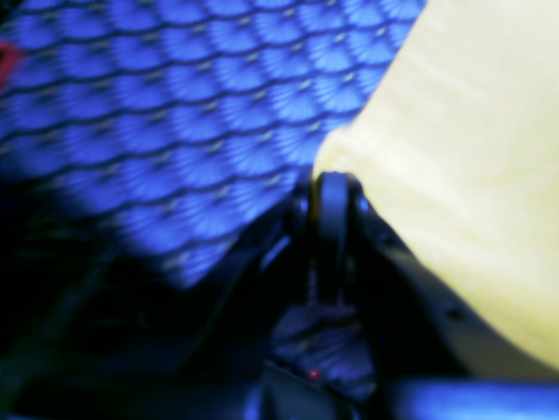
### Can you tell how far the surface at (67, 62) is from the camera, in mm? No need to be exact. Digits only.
206

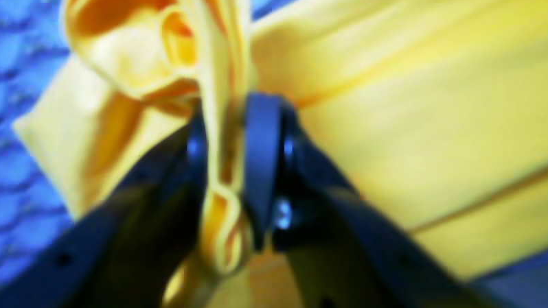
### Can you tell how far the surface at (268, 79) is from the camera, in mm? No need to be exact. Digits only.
165

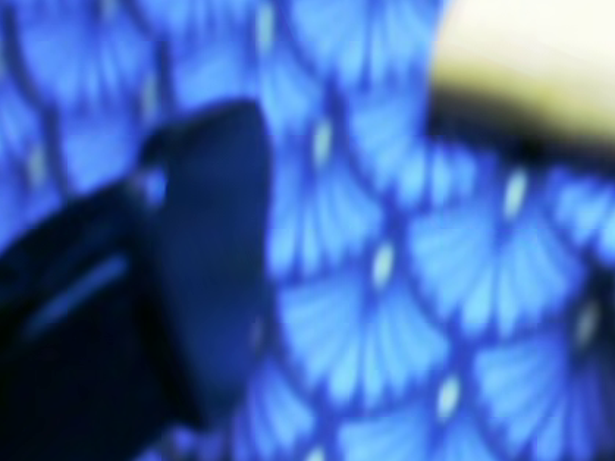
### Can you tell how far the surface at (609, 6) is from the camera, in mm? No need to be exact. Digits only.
142

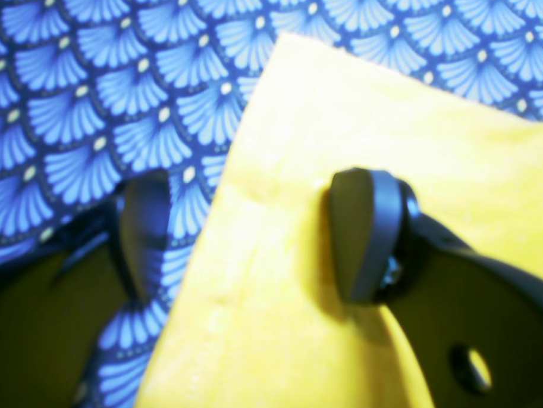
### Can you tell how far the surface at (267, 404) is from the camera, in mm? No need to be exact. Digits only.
98

